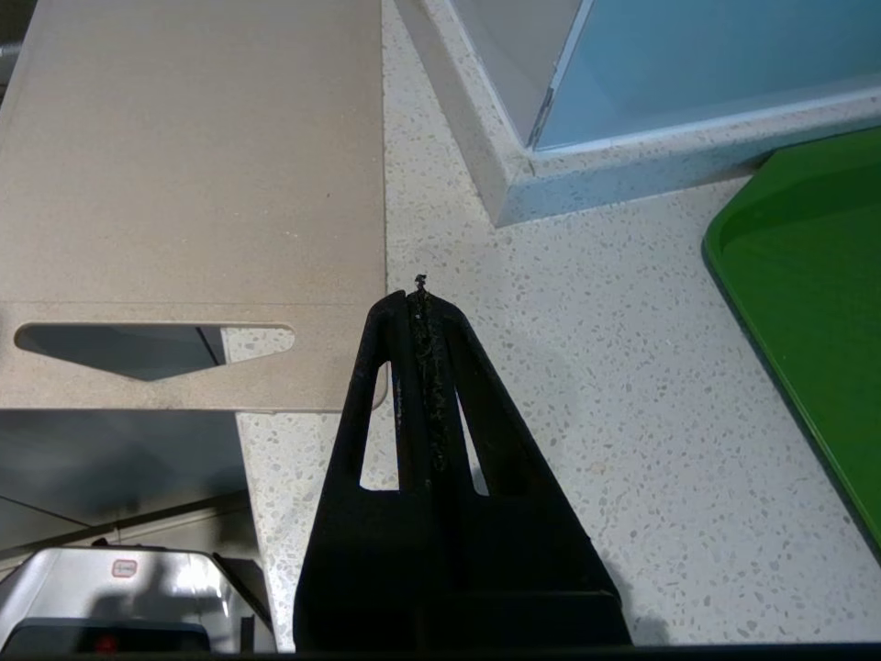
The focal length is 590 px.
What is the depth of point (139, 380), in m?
0.303
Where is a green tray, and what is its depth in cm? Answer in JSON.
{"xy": [822, 246], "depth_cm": 34.9}
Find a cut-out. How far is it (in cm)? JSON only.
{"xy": [150, 352], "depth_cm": 32.2}
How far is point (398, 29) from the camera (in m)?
0.399
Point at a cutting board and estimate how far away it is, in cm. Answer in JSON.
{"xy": [178, 198], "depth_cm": 34.8}
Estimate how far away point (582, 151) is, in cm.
32.4
